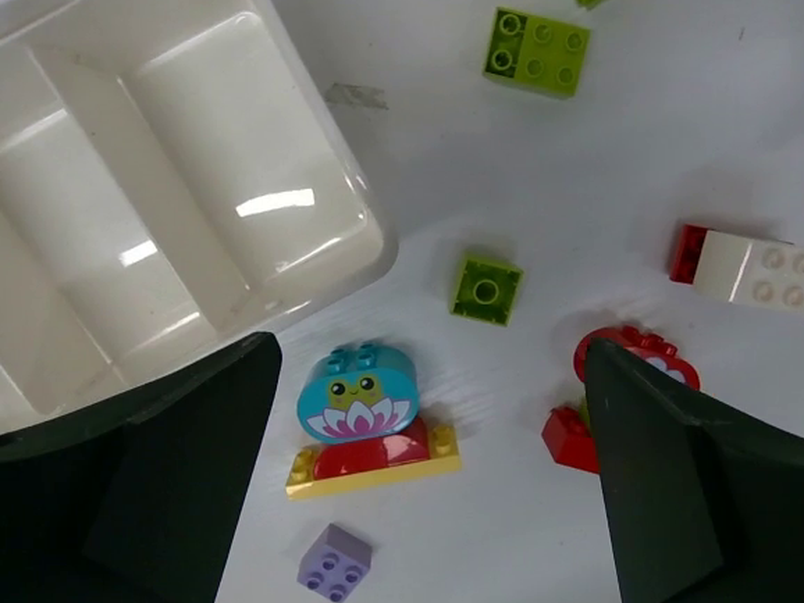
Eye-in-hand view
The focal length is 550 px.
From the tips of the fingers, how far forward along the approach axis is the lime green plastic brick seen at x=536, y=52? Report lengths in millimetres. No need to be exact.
170 mm
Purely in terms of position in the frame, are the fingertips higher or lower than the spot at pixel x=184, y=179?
Lower
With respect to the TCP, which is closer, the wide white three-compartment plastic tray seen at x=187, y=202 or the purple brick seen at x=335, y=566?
The wide white three-compartment plastic tray
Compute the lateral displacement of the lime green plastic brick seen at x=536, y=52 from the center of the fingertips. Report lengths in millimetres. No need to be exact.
Right by 48 mm
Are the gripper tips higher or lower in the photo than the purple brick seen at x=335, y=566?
Higher
